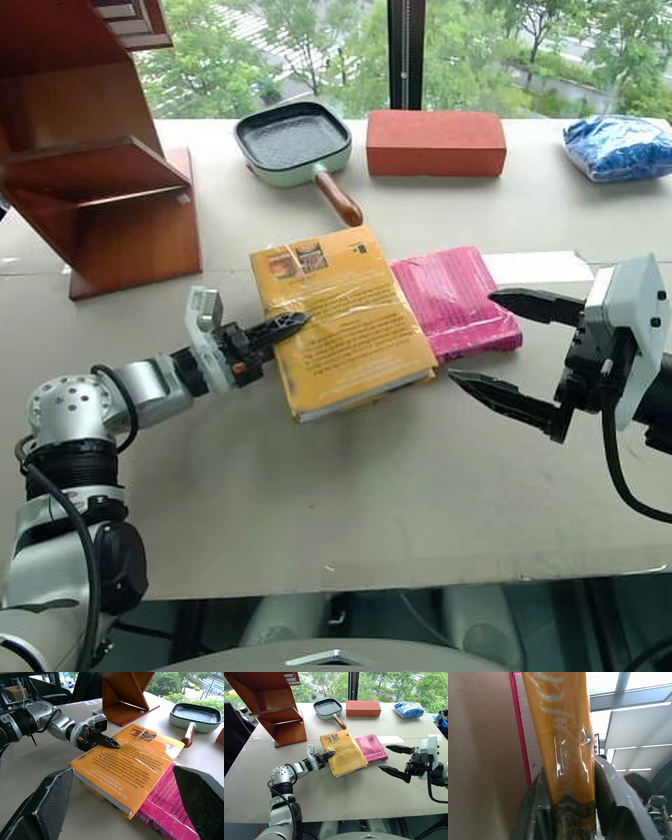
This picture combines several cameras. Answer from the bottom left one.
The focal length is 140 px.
[request] Estimate, in the real 3D scene, the distance from the book at 133,767 to the point at 197,719. Use cm. Roughly is fine.
[reply] About 36 centimetres, straight-line.
[request] Which of the point at 63,782 and the book at 133,767 is at the greater distance from the camera?
[reply] Probably the book at 133,767.
[request] How far off is the point at 197,705 from whoever took this picture (cm)? Roughly is fine.
[reply] Approximately 53 centimetres.
[request] Give me the depth of the point at 171,757. Use cm. Roughly is fine.
[reply] The depth is 28 centimetres.
